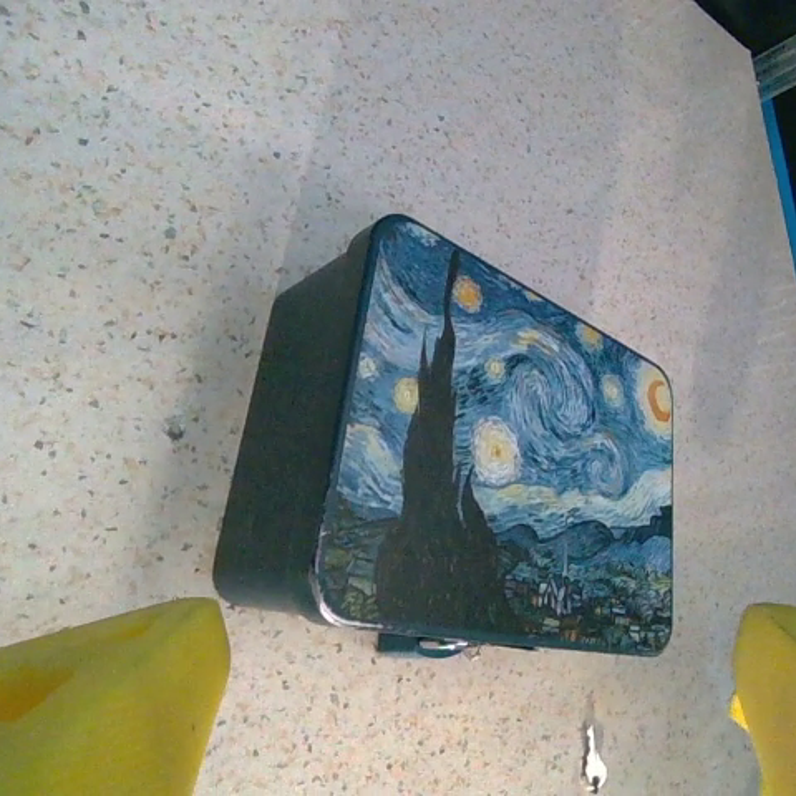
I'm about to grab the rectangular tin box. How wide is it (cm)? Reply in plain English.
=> The rectangular tin box: about 12.7 cm.
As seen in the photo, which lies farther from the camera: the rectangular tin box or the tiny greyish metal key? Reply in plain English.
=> The tiny greyish metal key lies farther out.
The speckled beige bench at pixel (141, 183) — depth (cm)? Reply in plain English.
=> It's about 22.9 cm away.
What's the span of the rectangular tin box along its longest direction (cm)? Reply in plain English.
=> 18.1 cm.
